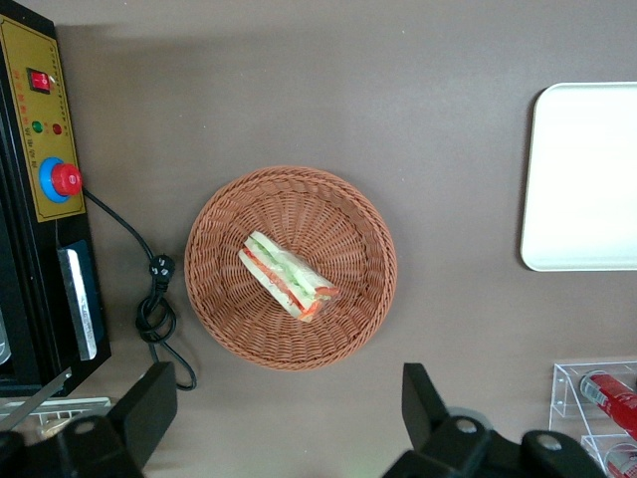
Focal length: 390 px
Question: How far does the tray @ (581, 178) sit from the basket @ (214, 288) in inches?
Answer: 21.9 in

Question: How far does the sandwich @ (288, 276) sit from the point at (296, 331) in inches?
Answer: 5.5 in

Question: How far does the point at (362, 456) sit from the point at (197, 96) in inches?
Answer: 24.9 in

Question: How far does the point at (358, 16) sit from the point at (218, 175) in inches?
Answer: 11.4 in

